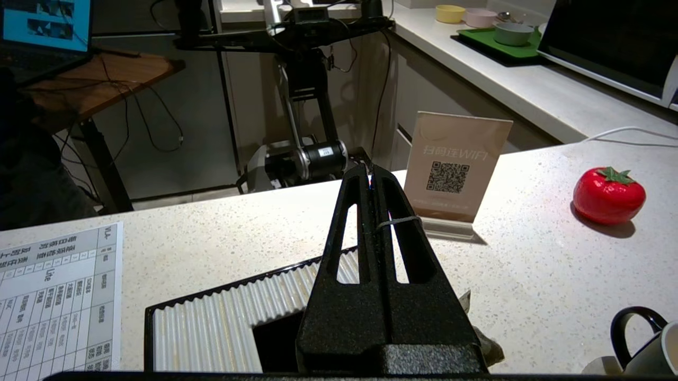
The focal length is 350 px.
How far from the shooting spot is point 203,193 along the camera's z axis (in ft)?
5.840

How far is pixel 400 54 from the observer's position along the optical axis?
1.359 m

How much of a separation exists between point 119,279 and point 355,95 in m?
1.577

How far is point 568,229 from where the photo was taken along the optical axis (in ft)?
1.533

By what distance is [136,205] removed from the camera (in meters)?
1.668

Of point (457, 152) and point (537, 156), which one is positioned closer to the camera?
point (457, 152)

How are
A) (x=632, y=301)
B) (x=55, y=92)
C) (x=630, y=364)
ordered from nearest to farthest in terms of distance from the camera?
1. (x=630, y=364)
2. (x=632, y=301)
3. (x=55, y=92)

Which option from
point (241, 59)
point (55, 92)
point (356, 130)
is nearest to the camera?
point (55, 92)

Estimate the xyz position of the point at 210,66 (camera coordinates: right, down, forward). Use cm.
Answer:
(-55.2, -55.5, 145.8)

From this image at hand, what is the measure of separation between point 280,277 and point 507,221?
378 mm

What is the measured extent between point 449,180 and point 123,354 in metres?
0.386

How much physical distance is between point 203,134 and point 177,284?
1.388m

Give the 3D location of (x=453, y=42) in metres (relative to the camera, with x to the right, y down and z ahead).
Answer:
(0.377, -0.513, 1.134)

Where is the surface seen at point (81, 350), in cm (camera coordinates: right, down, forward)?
(-23.5, 14.0, 30.9)

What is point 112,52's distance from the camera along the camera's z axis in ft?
3.433

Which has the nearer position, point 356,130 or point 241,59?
point 241,59

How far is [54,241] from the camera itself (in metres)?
0.407

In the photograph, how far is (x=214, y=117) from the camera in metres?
1.595

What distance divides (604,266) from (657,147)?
0.398 meters

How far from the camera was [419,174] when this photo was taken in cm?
42.3

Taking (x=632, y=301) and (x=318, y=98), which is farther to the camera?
(x=318, y=98)

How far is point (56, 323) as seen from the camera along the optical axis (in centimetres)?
32.8

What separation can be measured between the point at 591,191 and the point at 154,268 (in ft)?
1.832
